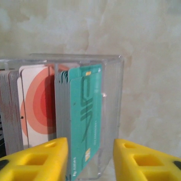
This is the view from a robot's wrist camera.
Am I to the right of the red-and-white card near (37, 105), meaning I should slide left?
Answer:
Yes
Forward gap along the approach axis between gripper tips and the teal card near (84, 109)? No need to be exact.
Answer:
In the gripper's forward direction, the gap from the tips to the teal card near (84, 109) measures 3 cm.
